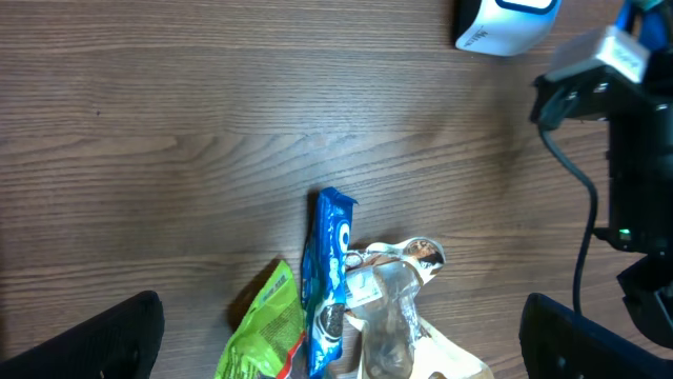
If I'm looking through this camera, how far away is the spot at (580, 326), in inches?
2.7 inches
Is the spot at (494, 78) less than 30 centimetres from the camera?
no
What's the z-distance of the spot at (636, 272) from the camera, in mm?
268 millimetres
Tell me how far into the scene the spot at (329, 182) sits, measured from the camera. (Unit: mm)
380 millimetres
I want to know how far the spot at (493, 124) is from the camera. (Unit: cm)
41.7 centimetres
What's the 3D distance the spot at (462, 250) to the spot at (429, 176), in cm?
10.1 centimetres
